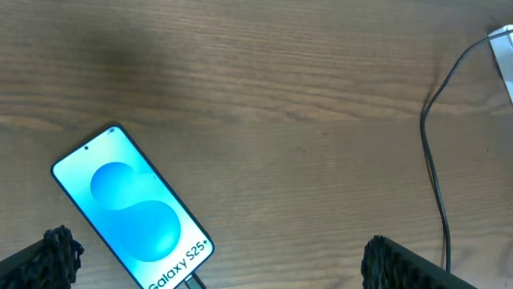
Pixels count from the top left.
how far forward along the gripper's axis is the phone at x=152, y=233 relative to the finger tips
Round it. 15 cm
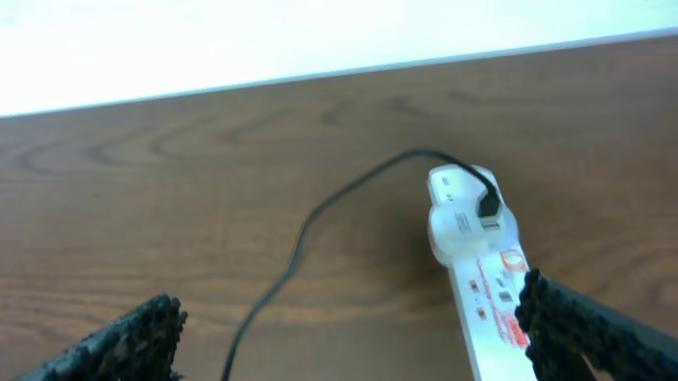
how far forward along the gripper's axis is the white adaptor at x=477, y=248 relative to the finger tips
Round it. 16 cm
